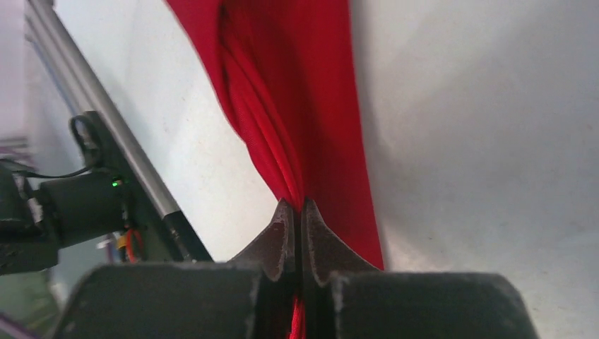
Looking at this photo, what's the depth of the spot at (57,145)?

Depth: 17.0 in.

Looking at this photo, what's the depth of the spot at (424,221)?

Depth: 5.4 in.

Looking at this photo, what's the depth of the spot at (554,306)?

Depth: 4.5 in.

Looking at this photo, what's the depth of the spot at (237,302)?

Depth: 1.2 in.

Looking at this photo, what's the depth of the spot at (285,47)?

Depth: 5.7 in.

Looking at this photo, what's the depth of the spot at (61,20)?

Depth: 13.3 in.

